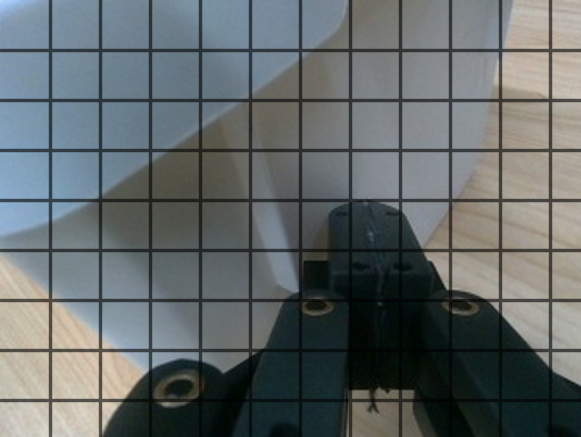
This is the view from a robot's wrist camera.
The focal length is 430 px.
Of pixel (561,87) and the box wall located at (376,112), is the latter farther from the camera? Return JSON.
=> {"value": false}
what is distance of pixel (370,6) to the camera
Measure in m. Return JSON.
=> {"value_m": 0.082}
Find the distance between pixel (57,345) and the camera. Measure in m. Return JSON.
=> {"value_m": 0.175}
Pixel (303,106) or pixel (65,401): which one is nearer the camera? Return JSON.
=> {"value": "pixel (303,106)"}
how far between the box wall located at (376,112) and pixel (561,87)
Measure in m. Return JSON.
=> {"value_m": 0.190}
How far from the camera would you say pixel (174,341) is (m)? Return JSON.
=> {"value_m": 0.091}
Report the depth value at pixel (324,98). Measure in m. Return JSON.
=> {"value_m": 0.083}
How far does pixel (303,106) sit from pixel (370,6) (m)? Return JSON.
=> {"value_m": 0.024}
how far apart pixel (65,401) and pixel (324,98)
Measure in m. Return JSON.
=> {"value_m": 0.146}
